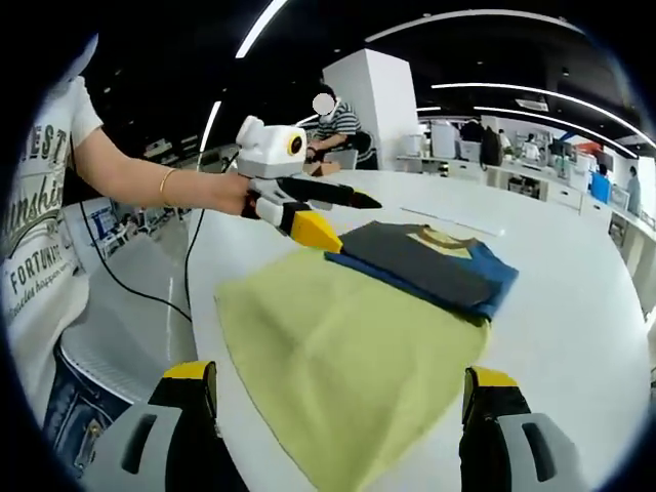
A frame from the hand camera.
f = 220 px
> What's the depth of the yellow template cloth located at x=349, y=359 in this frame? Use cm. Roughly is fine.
20 centimetres
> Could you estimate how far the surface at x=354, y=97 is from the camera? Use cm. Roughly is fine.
250 centimetres
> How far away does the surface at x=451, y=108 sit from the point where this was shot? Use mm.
4041 millimetres
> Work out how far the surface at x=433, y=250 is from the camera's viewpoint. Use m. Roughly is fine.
0.35 metres
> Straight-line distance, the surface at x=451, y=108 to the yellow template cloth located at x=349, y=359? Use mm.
6525 millimetres
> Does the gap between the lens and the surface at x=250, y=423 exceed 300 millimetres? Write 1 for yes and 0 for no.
0
